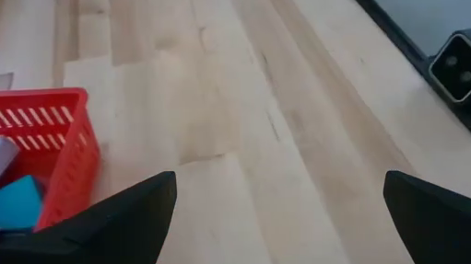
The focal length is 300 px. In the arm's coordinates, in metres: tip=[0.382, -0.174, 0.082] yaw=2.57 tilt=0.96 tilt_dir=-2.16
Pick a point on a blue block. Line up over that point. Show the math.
Blue block: at (9, 208)
Where the gripper would land: (268, 248)
Error right in the picture ≈ -0.159 m
Error up in the picture ≈ 0.016 m
Picture right, in the arm's axes = (cos(yaw), sin(yaw)) = (cos(2.57), sin(2.57)) = (-0.841, 0.541)
Picture up, in the arm's axes = (-sin(yaw), cos(yaw)) = (-0.541, -0.841)
Move = error right × picture right + error up × picture up = -0.159 × (-0.841, 0.541) + 0.016 × (-0.541, -0.841) = (0.125, -0.099) m
Goal = tip + move = (0.382, -0.174) + (0.125, -0.099) = (0.507, -0.273) m
Distance to move = √(0.125² + (-0.099)²) = 0.159 m
Lined up before moving (within 0.02 m)? 0.159 ≥ 0.02, so no
